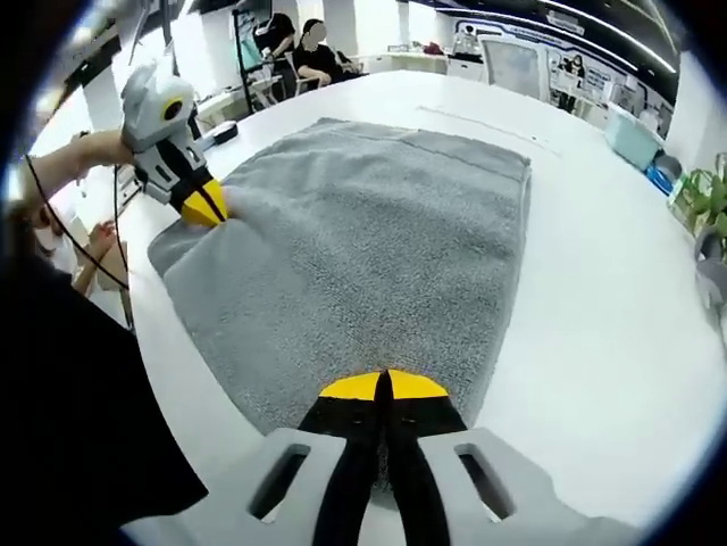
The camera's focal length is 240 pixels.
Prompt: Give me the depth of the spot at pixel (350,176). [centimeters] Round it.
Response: Approximately 23 centimeters.

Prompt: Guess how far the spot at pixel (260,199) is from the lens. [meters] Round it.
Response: Its depth is about 0.22 meters.

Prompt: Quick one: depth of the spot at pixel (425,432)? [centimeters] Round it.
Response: The depth is 6 centimeters.

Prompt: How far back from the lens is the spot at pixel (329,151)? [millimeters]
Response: Close to 267 millimeters.

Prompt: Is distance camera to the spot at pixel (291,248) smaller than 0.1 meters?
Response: no

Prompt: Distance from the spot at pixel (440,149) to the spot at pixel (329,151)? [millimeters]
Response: 134 millimeters

